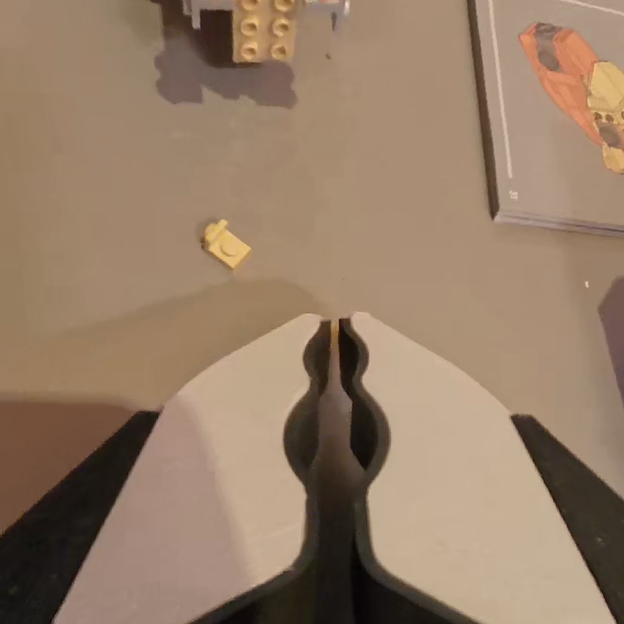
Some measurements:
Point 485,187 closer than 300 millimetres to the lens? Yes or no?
yes
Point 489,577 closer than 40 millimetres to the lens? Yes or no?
no
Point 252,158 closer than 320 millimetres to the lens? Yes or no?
yes
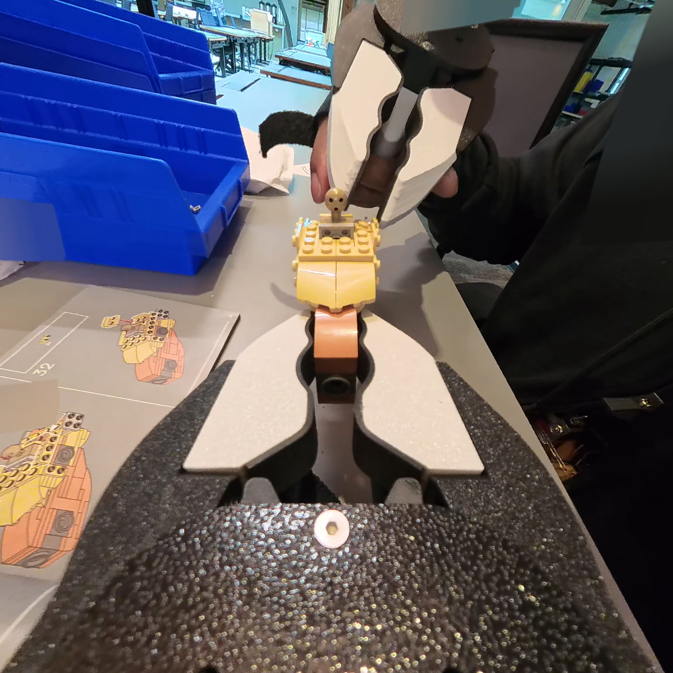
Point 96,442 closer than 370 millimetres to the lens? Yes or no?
yes
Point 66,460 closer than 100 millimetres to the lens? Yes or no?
no
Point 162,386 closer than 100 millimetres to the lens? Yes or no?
no
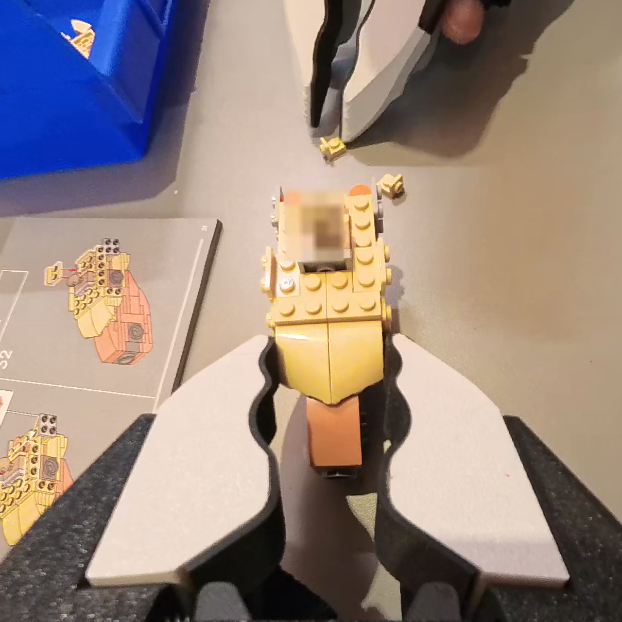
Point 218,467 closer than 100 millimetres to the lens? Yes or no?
yes
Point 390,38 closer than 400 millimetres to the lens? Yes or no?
yes
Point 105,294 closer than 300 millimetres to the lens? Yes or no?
yes
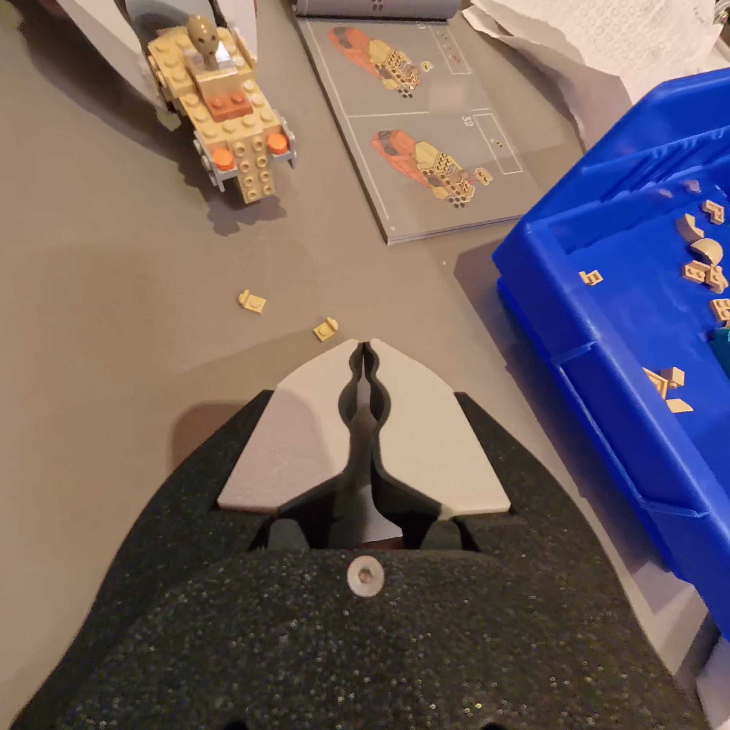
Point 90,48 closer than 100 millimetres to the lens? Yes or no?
no
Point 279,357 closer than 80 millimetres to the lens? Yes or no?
no
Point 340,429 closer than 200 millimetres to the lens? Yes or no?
yes
